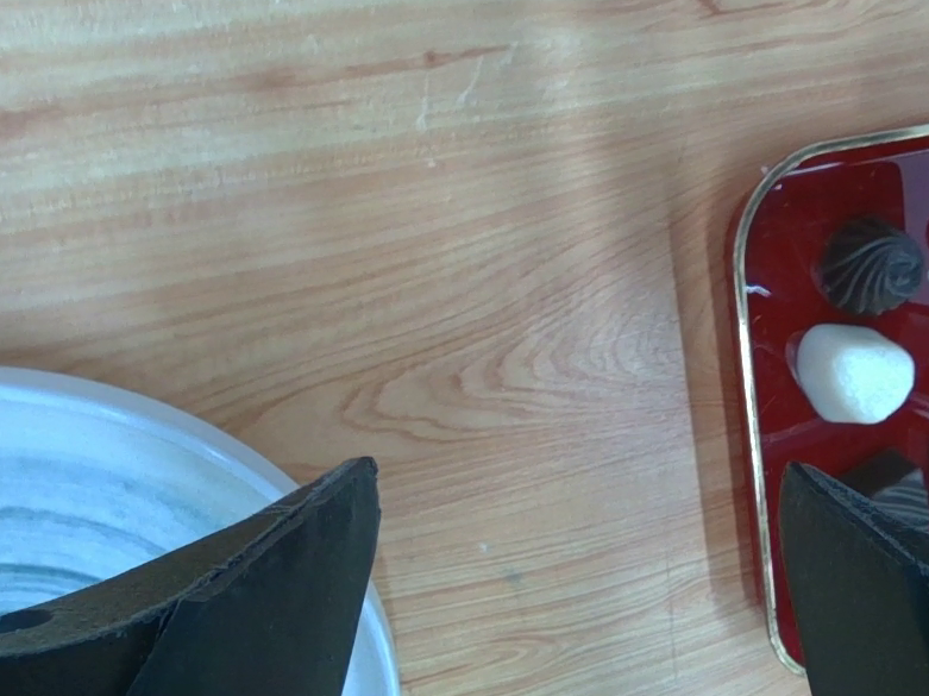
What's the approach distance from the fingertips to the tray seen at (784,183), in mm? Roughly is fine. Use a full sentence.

The fingertips would draw even with the tray seen at (784,183) after a forward move of 107 millimeters.

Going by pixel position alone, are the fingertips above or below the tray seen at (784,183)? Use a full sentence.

In the image, the fingertips are below the tray seen at (784,183).

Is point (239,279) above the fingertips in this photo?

Yes.

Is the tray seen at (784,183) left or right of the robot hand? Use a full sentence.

In this image, the tray seen at (784,183) sits on the gripper's right.

